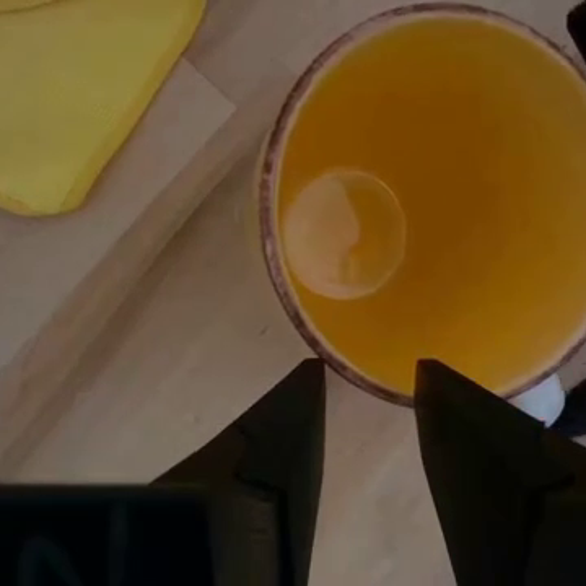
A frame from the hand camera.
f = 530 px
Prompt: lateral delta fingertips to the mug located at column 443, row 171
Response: 2.3 cm to the right

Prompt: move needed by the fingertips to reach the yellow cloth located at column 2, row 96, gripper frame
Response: 11.5 cm to the left, then 5.9 cm up, then 8.2 cm forward

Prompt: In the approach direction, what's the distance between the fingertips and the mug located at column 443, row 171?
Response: 6.2 cm

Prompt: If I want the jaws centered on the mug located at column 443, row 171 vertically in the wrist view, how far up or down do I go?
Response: 3.8 cm up

